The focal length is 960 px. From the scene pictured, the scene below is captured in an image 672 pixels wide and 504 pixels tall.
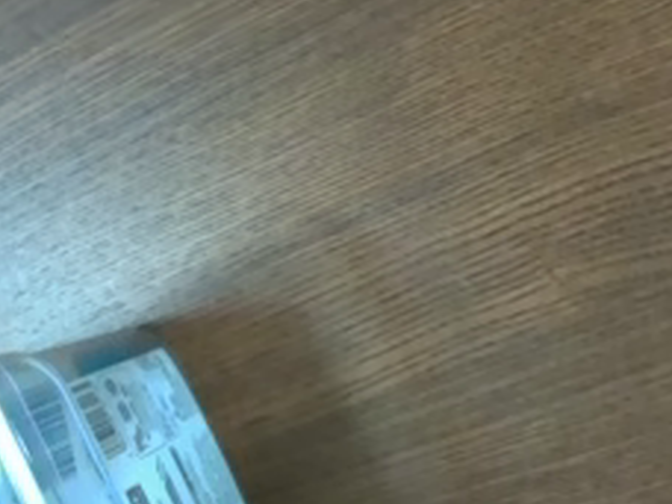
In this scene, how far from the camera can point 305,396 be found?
312 mm

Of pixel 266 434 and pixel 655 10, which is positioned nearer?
pixel 655 10

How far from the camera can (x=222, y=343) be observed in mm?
320

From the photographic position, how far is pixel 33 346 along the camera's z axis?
1.130ft

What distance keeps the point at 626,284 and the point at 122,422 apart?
0.148 metres

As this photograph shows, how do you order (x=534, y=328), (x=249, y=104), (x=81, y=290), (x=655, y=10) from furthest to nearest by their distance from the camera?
(x=81, y=290), (x=249, y=104), (x=534, y=328), (x=655, y=10)

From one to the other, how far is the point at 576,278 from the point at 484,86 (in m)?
0.063

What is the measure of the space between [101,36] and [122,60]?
11 millimetres

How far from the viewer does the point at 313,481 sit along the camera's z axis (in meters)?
0.314

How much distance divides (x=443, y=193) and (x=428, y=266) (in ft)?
0.076

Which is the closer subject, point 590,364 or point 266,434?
point 590,364

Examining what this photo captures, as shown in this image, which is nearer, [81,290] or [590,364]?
[590,364]

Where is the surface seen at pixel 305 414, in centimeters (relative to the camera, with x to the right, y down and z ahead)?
(-0.9, 5.2, 31.3)

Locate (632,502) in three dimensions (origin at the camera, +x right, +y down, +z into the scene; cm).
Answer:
(8.8, 7.4, 28.1)

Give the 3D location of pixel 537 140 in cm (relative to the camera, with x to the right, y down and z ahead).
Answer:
(6.0, -3.3, 27.8)

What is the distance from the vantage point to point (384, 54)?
0.292 meters

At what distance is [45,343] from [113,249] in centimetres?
4.3

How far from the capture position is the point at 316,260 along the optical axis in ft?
1.004

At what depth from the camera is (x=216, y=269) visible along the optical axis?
0.318 metres

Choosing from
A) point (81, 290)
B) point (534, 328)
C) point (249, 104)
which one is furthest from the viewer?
point (81, 290)

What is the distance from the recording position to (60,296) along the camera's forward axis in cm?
33.9

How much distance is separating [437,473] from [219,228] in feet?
0.343

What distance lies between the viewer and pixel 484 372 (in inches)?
11.47
